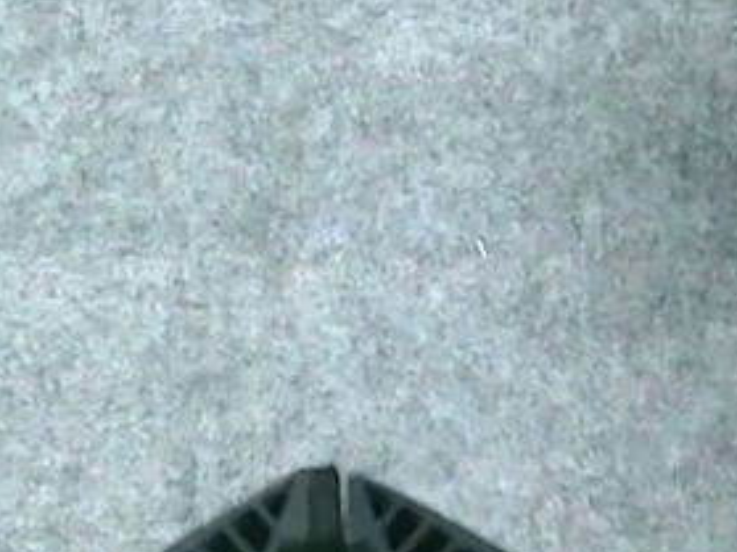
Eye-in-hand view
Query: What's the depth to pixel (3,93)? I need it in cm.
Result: about 24.2 cm
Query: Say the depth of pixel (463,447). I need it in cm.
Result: about 24.2 cm
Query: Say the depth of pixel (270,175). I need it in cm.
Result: about 24.1 cm
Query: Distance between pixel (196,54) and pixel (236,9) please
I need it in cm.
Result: about 1.2 cm
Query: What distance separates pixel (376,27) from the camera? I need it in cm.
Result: about 23.8 cm
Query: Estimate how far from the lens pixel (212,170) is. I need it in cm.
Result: about 24.1 cm
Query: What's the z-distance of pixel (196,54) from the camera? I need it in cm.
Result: about 24.0 cm
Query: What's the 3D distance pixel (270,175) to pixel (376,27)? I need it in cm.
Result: about 3.6 cm
